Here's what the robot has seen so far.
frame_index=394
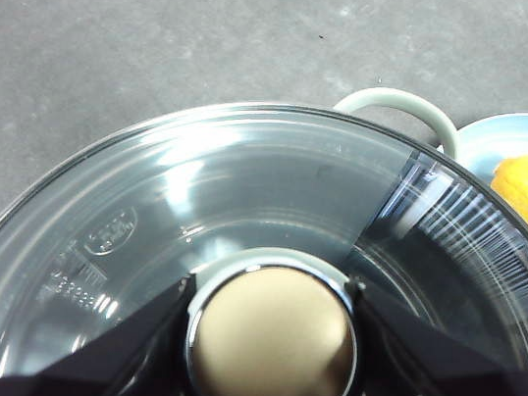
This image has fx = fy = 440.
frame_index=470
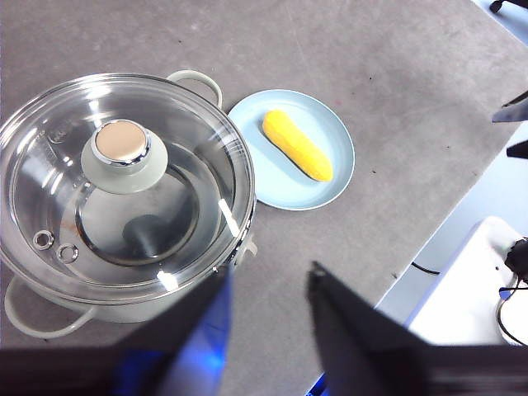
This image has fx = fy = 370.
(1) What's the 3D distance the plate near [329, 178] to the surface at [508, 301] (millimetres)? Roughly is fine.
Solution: 354mm
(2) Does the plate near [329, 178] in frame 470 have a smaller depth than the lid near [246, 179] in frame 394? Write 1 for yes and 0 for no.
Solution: 0
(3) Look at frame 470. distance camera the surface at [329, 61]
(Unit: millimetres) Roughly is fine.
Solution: 653mm
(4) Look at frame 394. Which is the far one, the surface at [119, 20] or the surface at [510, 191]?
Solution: The surface at [119, 20]
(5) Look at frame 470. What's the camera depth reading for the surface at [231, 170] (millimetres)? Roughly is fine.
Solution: 406mm
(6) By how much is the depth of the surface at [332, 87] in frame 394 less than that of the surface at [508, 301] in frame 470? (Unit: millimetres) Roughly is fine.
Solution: 211mm
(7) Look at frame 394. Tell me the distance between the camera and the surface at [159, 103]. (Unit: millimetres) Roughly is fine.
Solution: 379mm
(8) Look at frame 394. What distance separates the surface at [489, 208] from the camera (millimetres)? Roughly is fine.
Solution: 181mm
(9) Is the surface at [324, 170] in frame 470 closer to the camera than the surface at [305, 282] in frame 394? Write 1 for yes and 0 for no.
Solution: 0
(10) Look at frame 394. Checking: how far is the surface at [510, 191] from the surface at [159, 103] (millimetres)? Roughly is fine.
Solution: 281mm
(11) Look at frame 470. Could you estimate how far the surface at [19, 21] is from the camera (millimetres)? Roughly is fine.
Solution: 555mm
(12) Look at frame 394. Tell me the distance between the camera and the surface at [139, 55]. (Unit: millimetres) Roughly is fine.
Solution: 402mm
